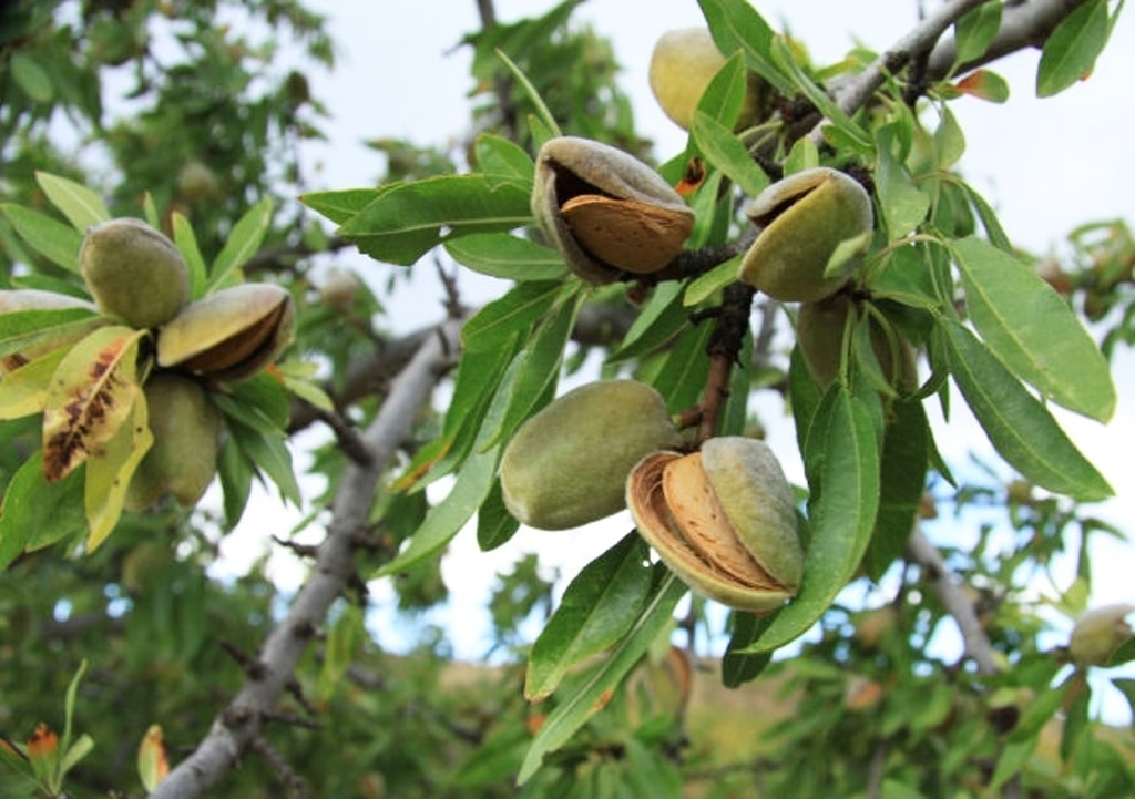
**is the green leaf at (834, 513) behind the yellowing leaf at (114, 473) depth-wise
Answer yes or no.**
No.

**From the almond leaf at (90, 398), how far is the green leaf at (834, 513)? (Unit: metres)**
0.193

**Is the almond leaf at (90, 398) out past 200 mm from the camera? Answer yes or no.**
Yes.

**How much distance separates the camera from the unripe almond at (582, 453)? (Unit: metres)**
0.402

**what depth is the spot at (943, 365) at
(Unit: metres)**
0.406

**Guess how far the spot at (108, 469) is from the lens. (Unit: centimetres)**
44.9

